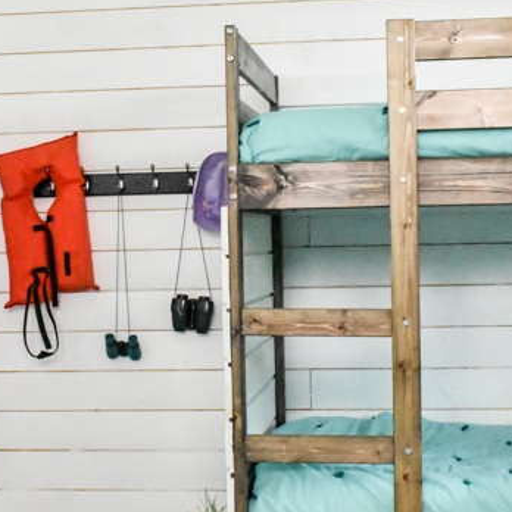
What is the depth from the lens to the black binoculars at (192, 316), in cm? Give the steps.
Opposite edges: (170, 313), (214, 313)
Real size across the view ~ 14.4 cm
Size in pixels = 214 - 170 = 44 px
Focal length ~ 1000 px
Distance from the camera = focal length * real size / size in pixels = 1000 * 14.4 / 44 = 327.3 cm
